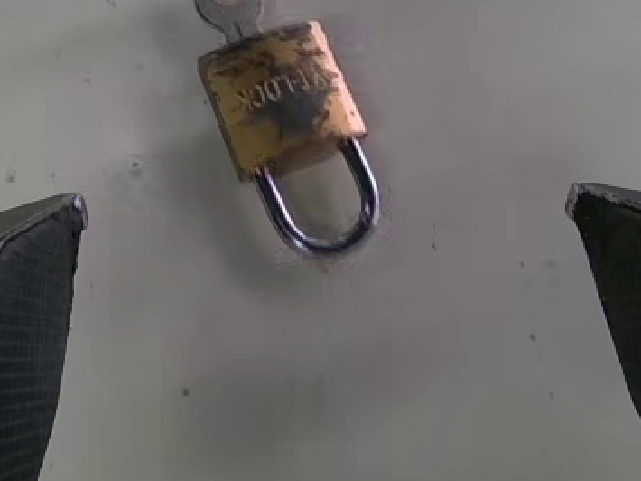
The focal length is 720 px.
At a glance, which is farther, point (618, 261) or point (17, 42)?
point (17, 42)

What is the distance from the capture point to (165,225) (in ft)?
0.392

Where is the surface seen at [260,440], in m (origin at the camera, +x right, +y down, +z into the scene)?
(-0.009, 0.030, 0.109)

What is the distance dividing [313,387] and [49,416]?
0.043m

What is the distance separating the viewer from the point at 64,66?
12.5cm

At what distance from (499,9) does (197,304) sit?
7.5 centimetres

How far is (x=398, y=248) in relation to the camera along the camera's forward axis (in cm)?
11.7

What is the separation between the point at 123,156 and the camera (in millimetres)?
122

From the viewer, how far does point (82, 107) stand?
124mm

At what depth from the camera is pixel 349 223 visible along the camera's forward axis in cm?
11.9

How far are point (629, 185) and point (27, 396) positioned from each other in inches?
3.77

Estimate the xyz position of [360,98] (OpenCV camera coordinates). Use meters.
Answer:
(0.007, -0.025, 0.123)

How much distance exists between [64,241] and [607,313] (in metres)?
0.072

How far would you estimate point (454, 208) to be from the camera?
0.118 metres

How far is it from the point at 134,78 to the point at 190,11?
0.64 inches

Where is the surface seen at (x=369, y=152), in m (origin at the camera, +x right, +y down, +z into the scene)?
(0.008, -0.015, 0.121)

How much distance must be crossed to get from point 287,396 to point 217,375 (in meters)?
0.011

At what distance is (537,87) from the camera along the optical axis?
0.125 metres

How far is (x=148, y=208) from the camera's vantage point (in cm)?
12.0
